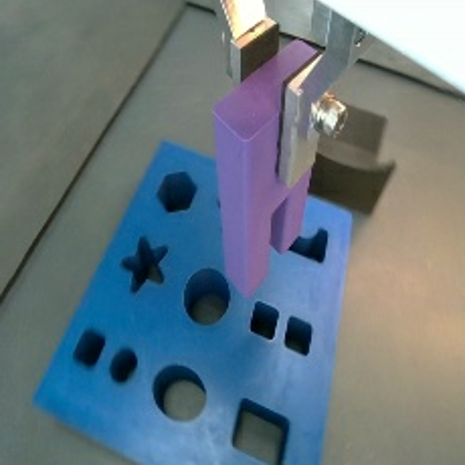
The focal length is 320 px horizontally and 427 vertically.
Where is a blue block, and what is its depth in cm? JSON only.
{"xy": [142, 328], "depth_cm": 27.8}
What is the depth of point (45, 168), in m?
0.364
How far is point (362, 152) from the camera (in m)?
0.441
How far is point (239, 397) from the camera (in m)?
0.260
